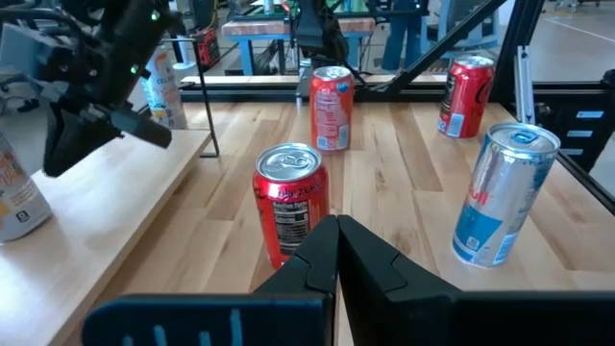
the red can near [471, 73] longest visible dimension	5.0 inches
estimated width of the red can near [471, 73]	2.6 inches
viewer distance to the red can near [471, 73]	18.1 inches
